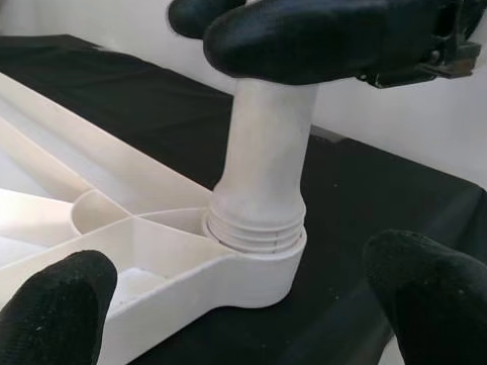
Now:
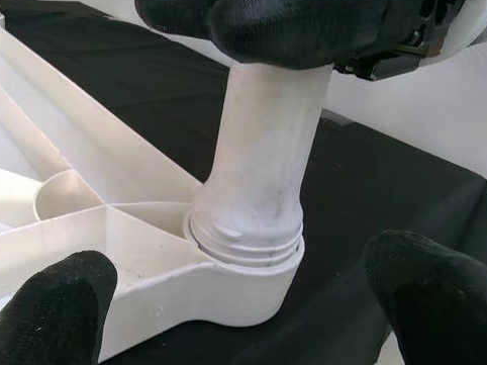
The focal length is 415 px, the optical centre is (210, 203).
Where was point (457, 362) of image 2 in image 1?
on the gripper
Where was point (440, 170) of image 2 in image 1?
[435, 181]
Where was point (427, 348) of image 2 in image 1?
on the gripper
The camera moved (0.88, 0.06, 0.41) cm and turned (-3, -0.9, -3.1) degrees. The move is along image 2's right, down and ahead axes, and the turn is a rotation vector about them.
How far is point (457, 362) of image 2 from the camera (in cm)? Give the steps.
Match in image 1: it moves with the camera, so can't triangulate
Depth by eye ≈ 6.8 cm
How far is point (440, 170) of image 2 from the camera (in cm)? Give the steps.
Match in image 1: (435, 181)
Lens distortion: small
Without the rotation = (435, 181) rotated by (3, 0.9, 3.1) degrees = (446, 171)
Parallax in x = 446 - 440 = 6 px, too small to triangulate
Depth by eye ≈ 44.1 cm
